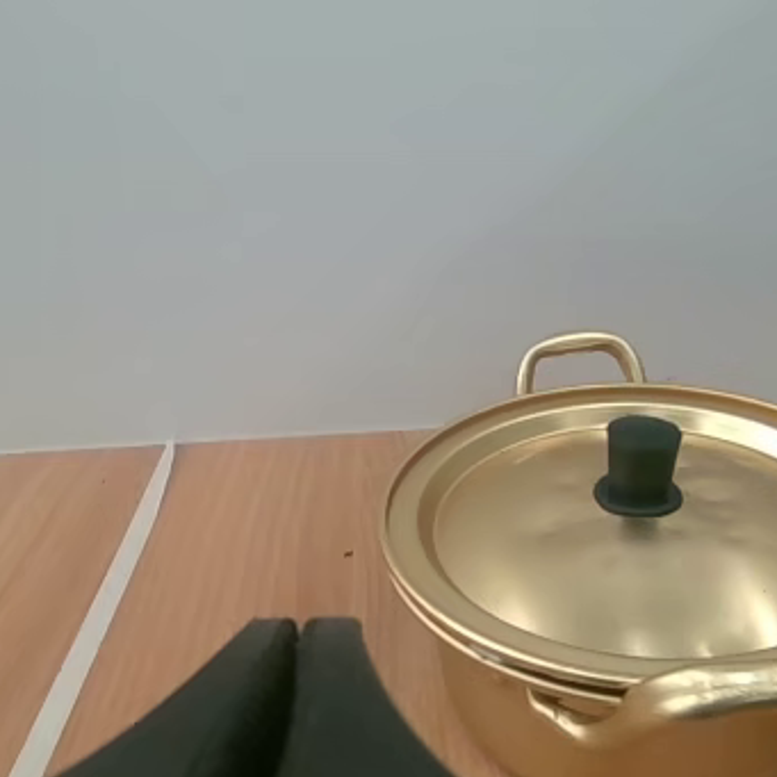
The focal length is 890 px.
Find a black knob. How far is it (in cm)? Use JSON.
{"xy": [641, 470], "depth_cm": 27.5}
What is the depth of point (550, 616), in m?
0.26
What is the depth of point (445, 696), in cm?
32.6
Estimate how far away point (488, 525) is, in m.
0.30
